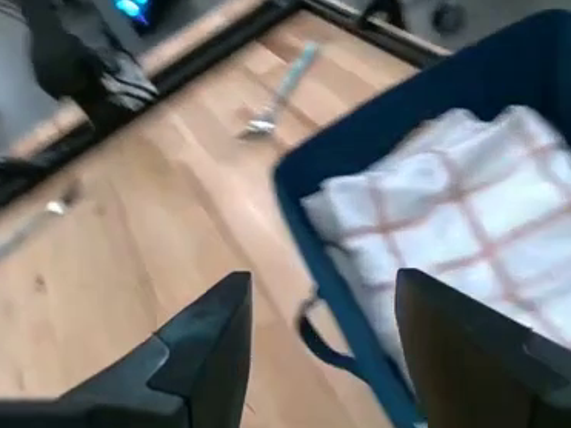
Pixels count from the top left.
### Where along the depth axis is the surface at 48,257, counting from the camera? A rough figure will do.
~0.64 m

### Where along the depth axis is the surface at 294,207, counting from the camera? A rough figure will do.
~0.40 m

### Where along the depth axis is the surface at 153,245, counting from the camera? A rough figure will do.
~0.59 m

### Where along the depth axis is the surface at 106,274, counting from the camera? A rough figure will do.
~0.58 m

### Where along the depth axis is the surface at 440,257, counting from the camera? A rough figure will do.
~0.36 m

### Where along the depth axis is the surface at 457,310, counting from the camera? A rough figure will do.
~0.08 m

